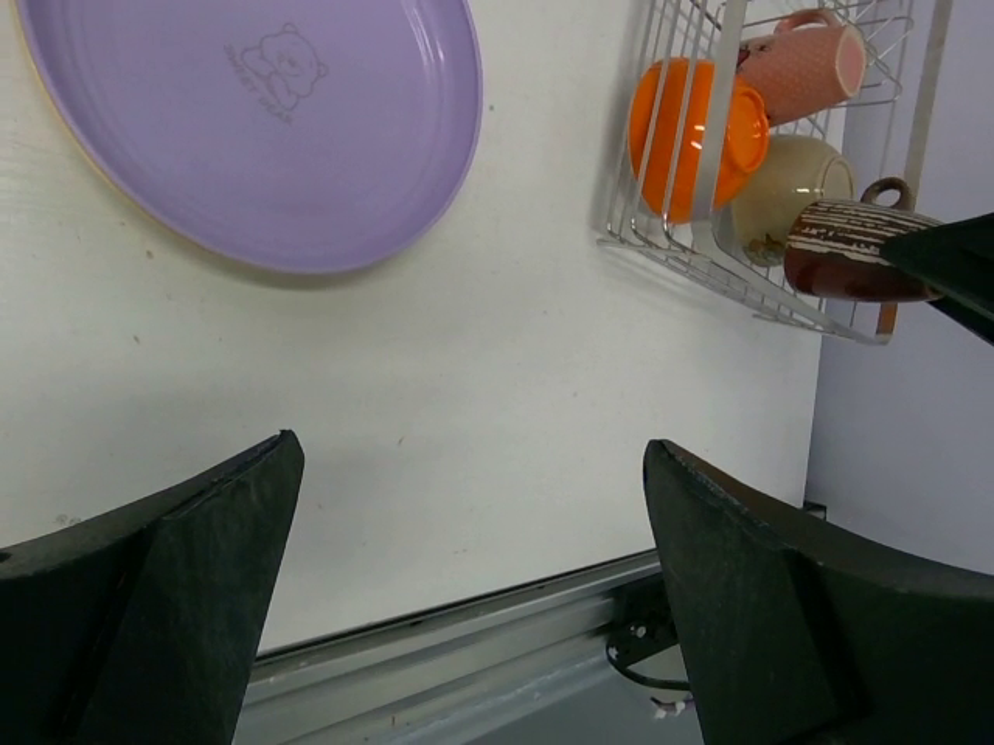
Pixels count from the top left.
Measured against the claw, the lilac plate at <295, 132> lies left.
The horizontal offset in the image from the tool tip to the mug at <833, 259> is 8.9 in right.
Laterally, the orange bowl at <747, 135> lies away from the gripper tips by 6.8 in right.
The mug at <833, 259> sits 15.6 in from the camera.
